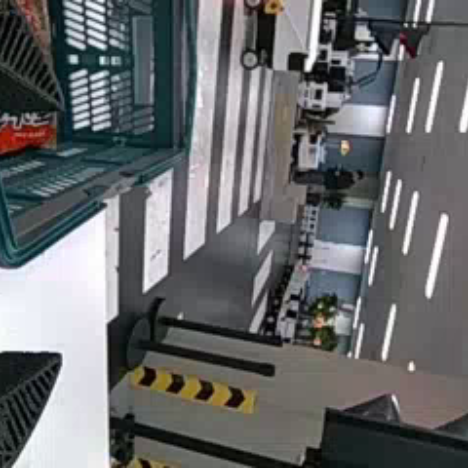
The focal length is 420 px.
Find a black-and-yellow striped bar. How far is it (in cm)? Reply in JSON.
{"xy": [188, 387], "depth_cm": 257.8}
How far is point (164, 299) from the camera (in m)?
3.038
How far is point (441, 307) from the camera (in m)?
5.479
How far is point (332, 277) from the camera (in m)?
13.366
